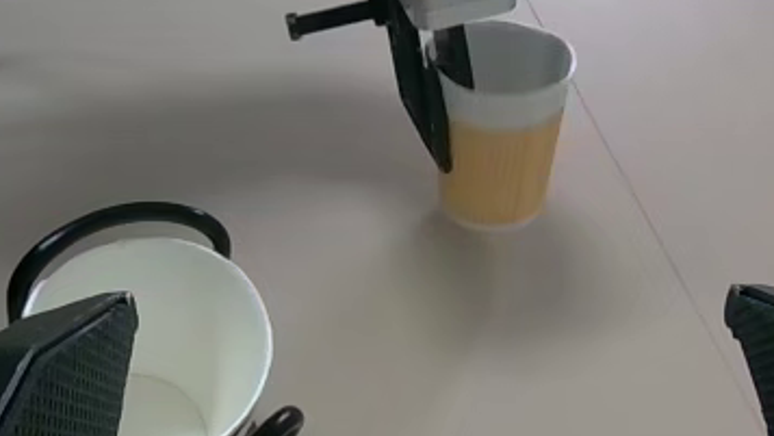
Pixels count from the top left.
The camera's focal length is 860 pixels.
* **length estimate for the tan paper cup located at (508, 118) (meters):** 0.103
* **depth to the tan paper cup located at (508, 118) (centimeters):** 39.1
